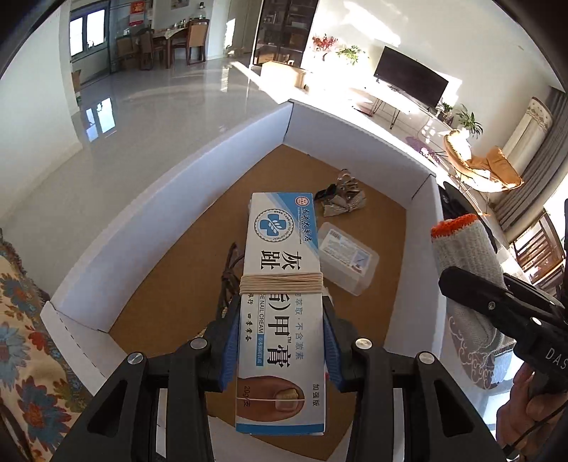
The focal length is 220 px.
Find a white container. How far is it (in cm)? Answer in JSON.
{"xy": [348, 262], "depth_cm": 24.3}
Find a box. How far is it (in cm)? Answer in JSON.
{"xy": [280, 376], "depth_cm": 8.7}
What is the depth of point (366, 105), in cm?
210.2
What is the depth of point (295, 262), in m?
0.113
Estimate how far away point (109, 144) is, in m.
1.154
